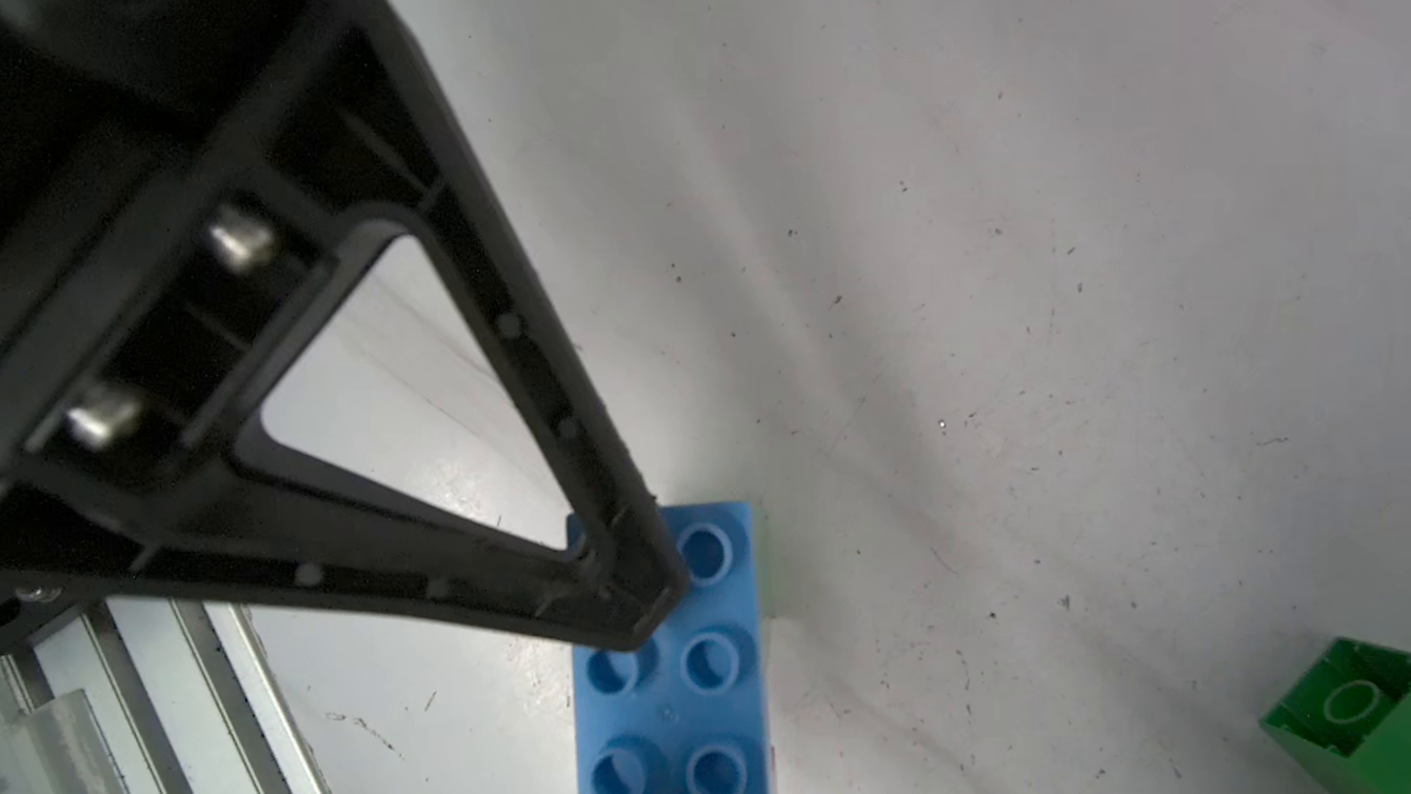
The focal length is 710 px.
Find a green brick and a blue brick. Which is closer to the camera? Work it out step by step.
Green brick: pixel (1384, 719), depth ≈ 16.3 cm
Blue brick: pixel (668, 702), depth ≈ 11.5 cm
Comparison: 11.5 < 16.3
Closer: blue brick
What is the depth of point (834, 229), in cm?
21.5
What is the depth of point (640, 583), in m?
0.10
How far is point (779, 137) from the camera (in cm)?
21.9
